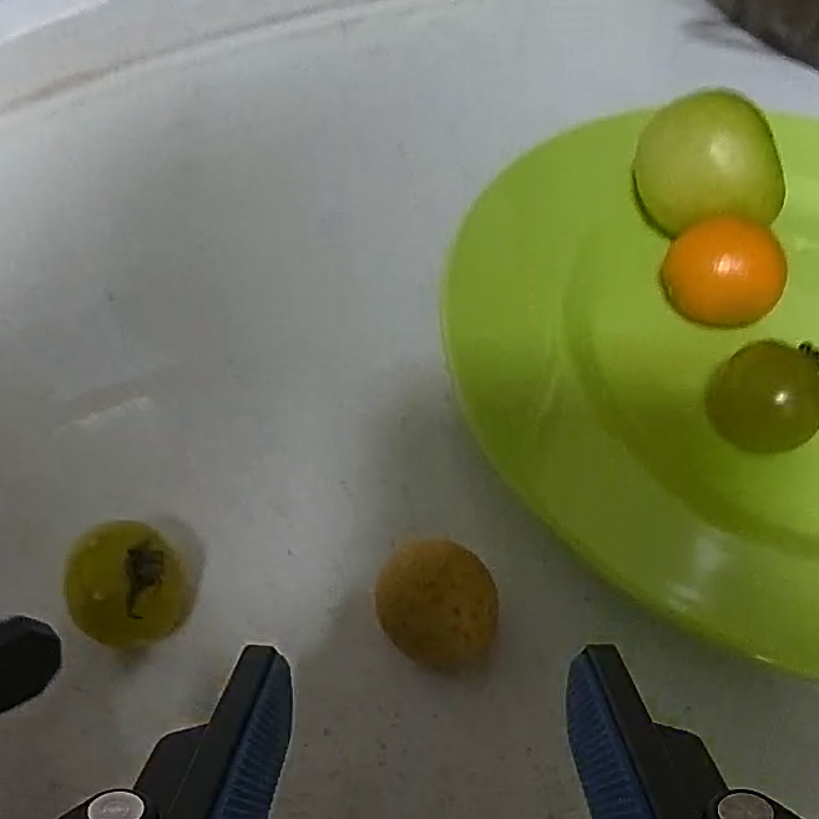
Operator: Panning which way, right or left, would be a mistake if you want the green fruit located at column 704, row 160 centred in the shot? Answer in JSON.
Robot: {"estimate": "left"}
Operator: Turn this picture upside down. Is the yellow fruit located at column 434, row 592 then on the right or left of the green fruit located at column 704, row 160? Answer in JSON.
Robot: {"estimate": "right"}
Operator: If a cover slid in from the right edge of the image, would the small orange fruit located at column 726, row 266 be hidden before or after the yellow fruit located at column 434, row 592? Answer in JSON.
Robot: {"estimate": "before"}
